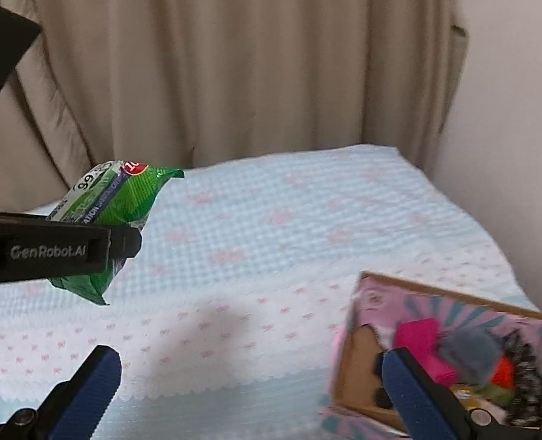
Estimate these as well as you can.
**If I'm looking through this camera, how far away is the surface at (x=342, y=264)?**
I'd say 518 mm.

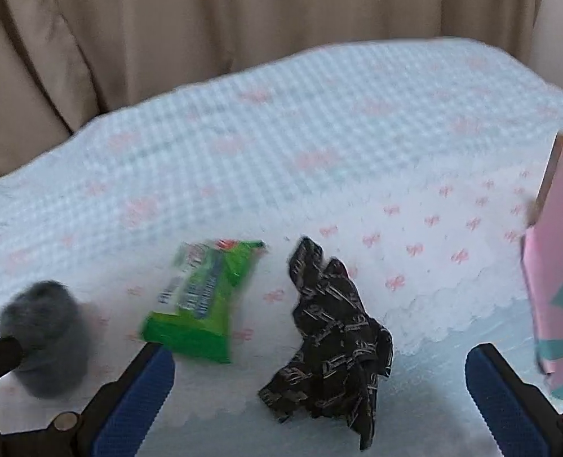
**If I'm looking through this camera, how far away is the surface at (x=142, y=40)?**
I'd say 532 mm.

